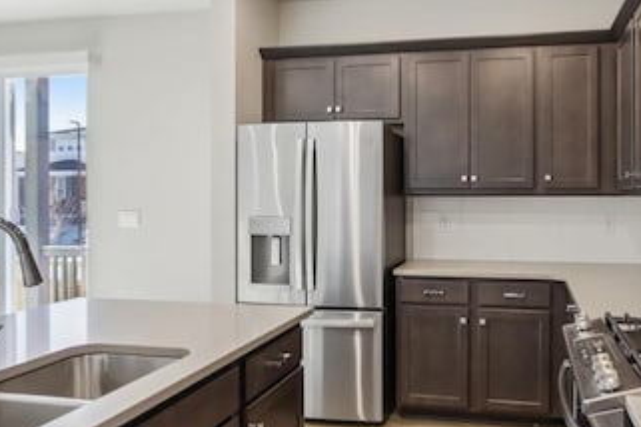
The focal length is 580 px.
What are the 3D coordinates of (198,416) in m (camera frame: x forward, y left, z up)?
(1.60, 0.31, -0.53)

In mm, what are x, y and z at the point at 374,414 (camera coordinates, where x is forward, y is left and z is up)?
(3431, -335, -1175)

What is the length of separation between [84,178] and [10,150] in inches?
30.3

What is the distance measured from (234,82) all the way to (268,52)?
0.42 m

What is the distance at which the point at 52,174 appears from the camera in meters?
5.18

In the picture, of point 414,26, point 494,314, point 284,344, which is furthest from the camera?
point 414,26

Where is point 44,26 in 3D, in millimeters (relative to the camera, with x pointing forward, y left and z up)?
(5035, 2171, 1512)

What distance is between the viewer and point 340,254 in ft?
11.3

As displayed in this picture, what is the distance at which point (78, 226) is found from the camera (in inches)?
201

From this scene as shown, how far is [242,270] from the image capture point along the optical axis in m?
3.63

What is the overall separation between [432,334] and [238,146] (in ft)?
5.37

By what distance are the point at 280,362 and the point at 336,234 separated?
144 centimetres

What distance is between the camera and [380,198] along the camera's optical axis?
11.1 ft

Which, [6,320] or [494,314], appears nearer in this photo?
[6,320]

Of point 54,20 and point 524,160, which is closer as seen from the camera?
point 524,160

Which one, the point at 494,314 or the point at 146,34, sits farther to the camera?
the point at 146,34

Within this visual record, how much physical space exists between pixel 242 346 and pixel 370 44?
2.52 meters

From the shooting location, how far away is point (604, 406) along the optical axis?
48.7 inches

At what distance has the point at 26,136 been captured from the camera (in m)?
5.26

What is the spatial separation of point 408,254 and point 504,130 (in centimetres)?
109

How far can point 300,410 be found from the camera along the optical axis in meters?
2.27

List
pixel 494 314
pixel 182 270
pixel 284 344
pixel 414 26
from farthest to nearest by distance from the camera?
pixel 182 270 > pixel 414 26 > pixel 494 314 > pixel 284 344

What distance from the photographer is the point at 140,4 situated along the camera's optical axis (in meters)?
4.56
